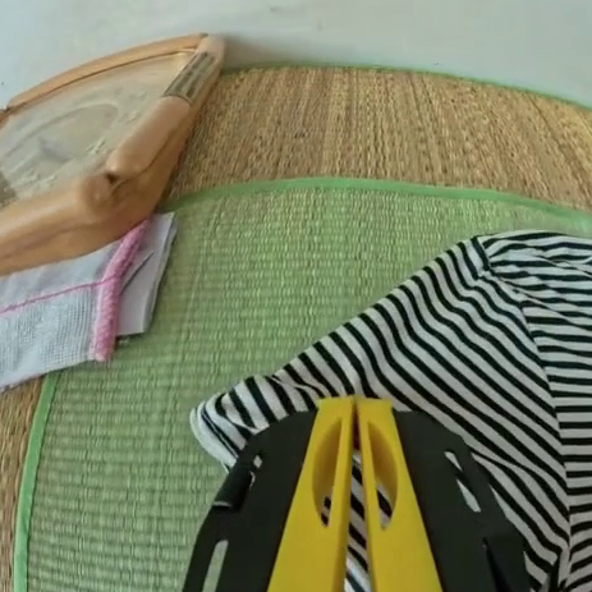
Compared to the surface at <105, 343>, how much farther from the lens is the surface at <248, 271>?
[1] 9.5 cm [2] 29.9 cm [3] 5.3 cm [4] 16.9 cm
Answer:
3
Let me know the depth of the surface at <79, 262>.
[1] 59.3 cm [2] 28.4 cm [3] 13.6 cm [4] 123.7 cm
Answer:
2
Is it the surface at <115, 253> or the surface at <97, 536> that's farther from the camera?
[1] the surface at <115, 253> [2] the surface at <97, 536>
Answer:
1
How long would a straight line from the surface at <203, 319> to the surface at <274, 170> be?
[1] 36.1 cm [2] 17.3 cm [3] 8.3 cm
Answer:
2
